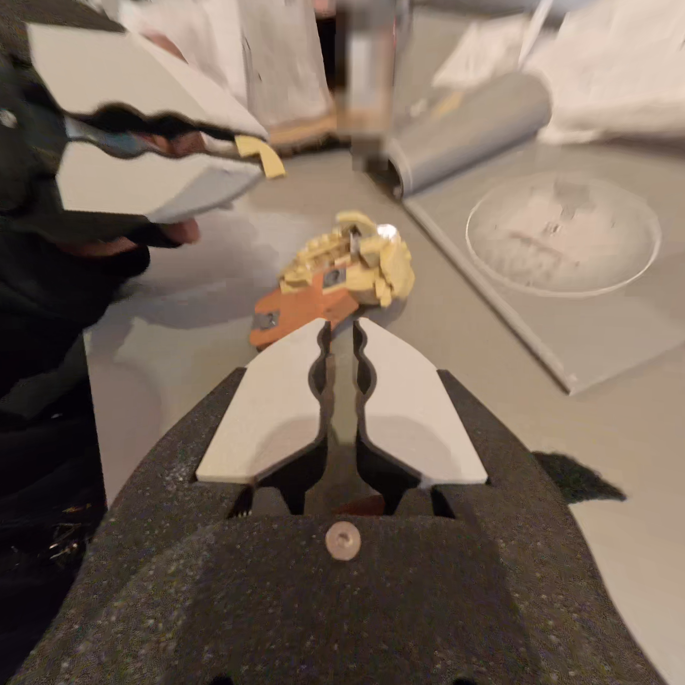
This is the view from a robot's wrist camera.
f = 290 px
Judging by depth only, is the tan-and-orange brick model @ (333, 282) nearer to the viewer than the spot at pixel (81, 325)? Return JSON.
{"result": true}
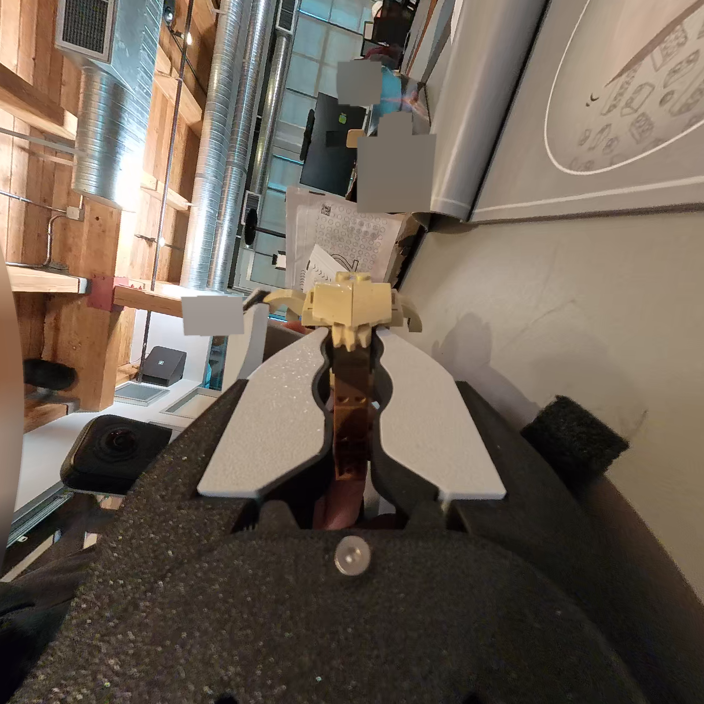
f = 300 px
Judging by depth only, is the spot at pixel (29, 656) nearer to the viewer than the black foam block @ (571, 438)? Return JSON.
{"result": false}
